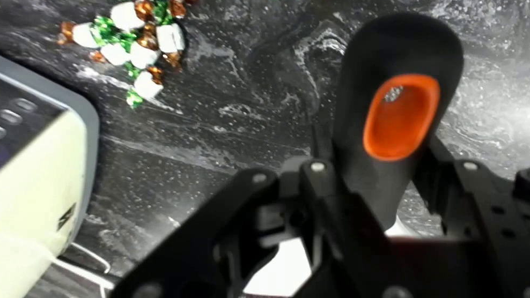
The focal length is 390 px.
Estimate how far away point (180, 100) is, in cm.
35.1
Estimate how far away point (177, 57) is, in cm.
31.7
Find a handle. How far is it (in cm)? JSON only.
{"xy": [402, 66], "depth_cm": 11.7}
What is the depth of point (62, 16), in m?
0.32
